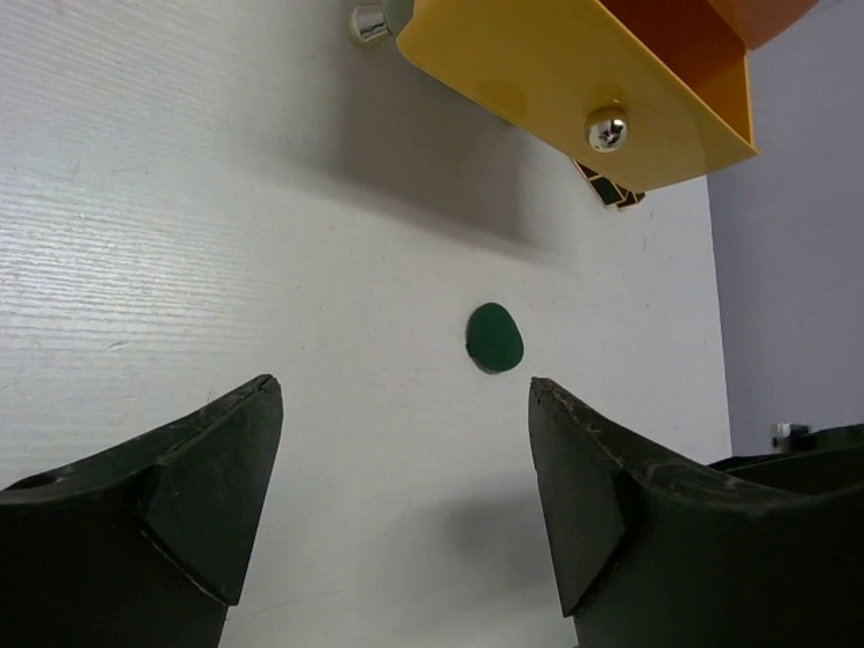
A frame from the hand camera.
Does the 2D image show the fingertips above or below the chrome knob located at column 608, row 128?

In the 2D image, the fingertips are below the chrome knob located at column 608, row 128.

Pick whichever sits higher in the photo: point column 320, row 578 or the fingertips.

The fingertips are higher in the photo.

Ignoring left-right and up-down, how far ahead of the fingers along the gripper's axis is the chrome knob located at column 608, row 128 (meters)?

0.171 m more.

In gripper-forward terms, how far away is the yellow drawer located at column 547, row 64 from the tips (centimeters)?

16.6 cm from the fingertips.

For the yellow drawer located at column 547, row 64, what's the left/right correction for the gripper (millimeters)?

It's 62 mm to the right.

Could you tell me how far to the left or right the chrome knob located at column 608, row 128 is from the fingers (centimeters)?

Roughly 10.0 cm to the right.

